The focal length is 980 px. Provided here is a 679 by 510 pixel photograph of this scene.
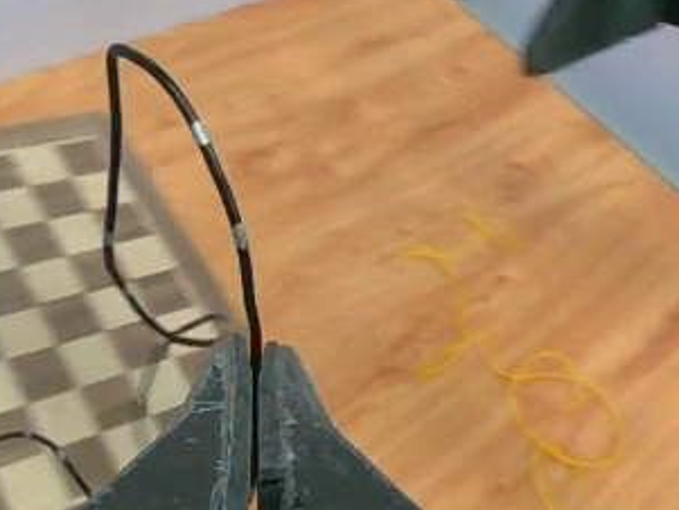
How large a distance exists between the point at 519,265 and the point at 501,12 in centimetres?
40.1

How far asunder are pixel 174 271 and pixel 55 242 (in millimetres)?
76

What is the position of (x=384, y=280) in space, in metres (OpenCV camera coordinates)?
(0.031, 0.019, 0.711)

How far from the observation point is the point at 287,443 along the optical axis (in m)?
0.102

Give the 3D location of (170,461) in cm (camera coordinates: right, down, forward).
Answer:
(-1.7, 2.0, 9.6)

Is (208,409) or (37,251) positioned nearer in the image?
(208,409)

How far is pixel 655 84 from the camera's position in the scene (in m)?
0.993

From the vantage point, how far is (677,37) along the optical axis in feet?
3.147

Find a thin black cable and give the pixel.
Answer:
(192,118)

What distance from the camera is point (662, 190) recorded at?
36.26 inches

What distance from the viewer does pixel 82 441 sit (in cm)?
51.4

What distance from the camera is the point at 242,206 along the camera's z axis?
2.312ft

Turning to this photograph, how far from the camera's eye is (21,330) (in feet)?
1.775

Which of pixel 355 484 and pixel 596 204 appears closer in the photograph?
pixel 355 484

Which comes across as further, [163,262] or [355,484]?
[163,262]

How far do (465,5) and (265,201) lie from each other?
0.478m

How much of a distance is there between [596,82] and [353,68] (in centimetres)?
30.5

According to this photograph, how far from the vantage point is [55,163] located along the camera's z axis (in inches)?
24.84
